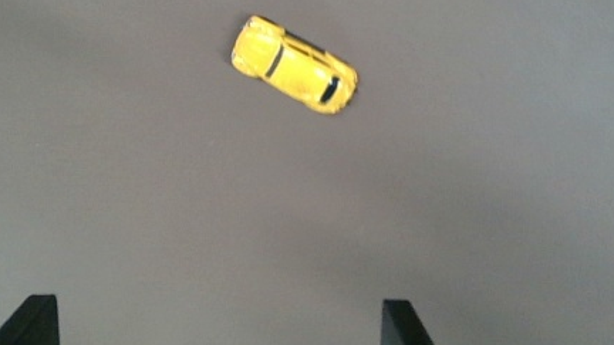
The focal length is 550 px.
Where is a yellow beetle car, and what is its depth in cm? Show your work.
Position in the image: (267, 51)
Opposite edges: (237, 37), (351, 96)
Apparent size = √((351 − 237)² + (96 − 37)²) = 128 px
Real size ≈ 10.5 cm
Distance = focal length × real size / apparent size = 550 × 10.5 / 128 = 45.1 cm
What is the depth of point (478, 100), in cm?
46.0
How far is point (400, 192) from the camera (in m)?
0.487
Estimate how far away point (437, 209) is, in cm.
48.6
